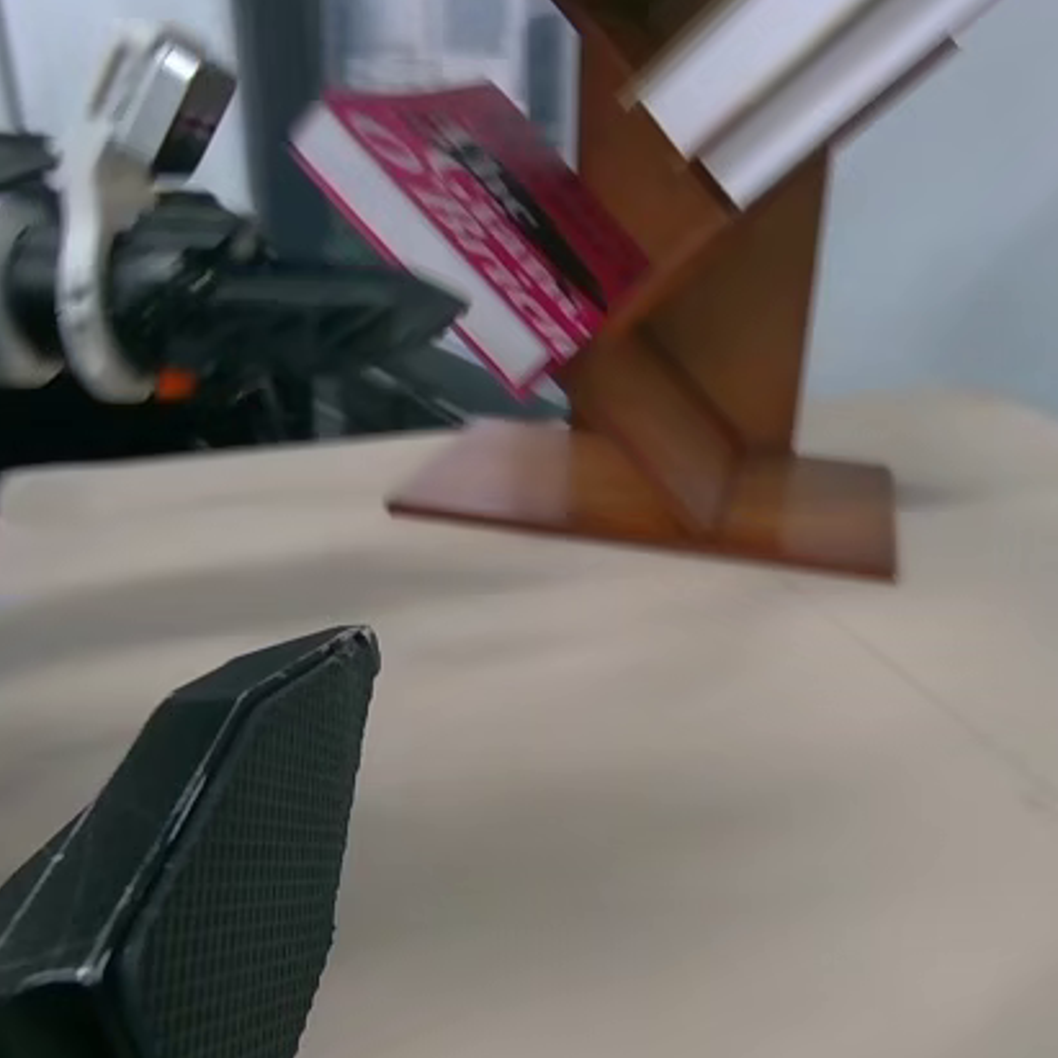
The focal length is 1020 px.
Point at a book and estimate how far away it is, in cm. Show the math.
Pixel: (446, 178)
Edges: (366, 93), (594, 334)
Span in pixels = √((594 − 366)² + (334 − 93)²) = 332 px
Actual span ≈ 16.0 cm
Distance from the camera = focal length × actual span / span in pixels = 1020 × 16.0 / 332 = 49.2 cm
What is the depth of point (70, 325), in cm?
34.1
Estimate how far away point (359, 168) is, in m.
0.469
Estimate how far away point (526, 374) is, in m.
0.497
